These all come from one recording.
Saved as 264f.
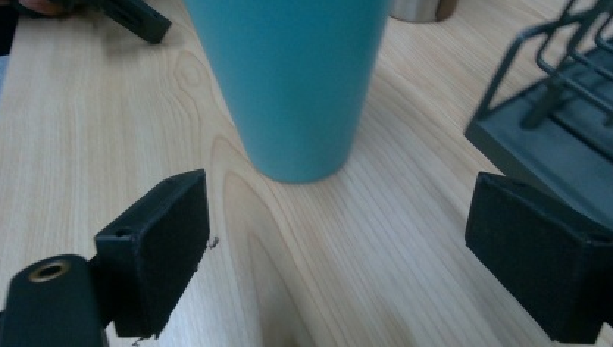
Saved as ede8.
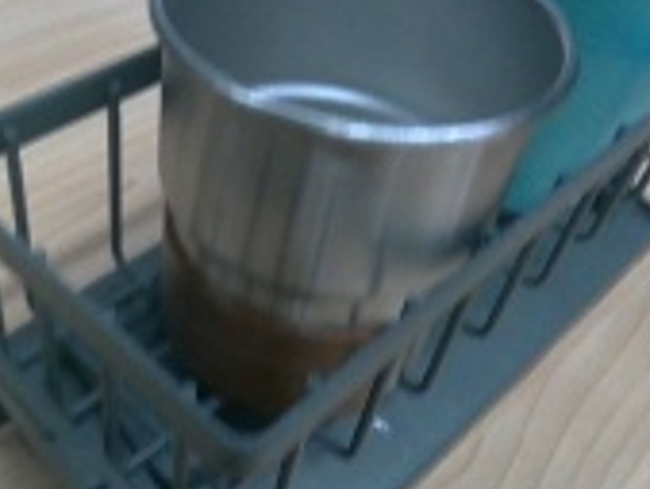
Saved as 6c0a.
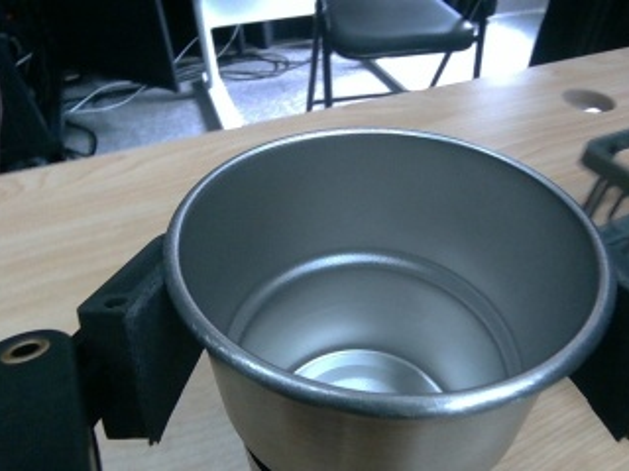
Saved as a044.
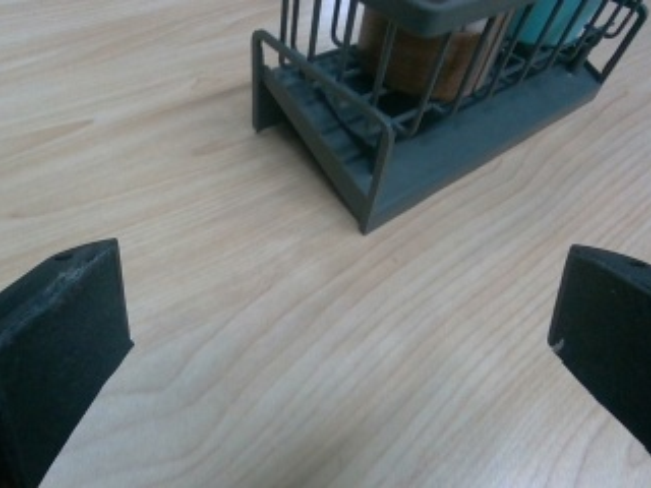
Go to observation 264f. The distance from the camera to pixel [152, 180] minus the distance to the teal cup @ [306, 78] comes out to 5.9 cm.
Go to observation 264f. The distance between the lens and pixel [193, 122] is 19.5 cm.
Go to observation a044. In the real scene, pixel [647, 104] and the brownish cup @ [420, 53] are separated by 24.0 cm, point to point.
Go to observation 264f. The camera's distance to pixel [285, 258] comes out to 14.2 cm.
